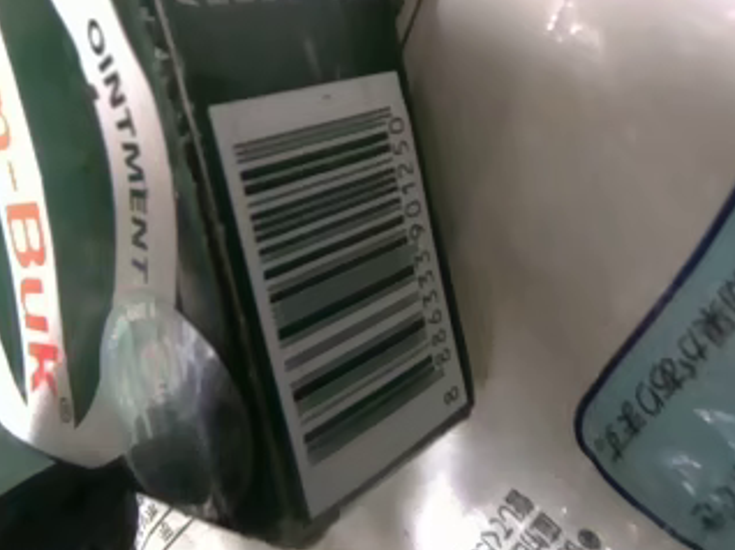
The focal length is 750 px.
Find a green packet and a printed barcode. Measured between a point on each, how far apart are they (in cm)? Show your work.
Green packet: pixel (109, 3), depth ≈ 5.0 cm
Printed barcode: pixel (315, 142), depth ≈ 5.5 cm
Offset in the image plane ≈ 1.5 cm
Depth offset = 5.5 - 5.0 = 0.5 cm
Straight-line distance = sqrt(offset in the image plane^2 + depth offset^2) = sqrt(1.5^2 + 0.5^2) = 1.6 cm
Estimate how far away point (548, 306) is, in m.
0.061
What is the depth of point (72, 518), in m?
0.084
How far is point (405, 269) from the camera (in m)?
0.061
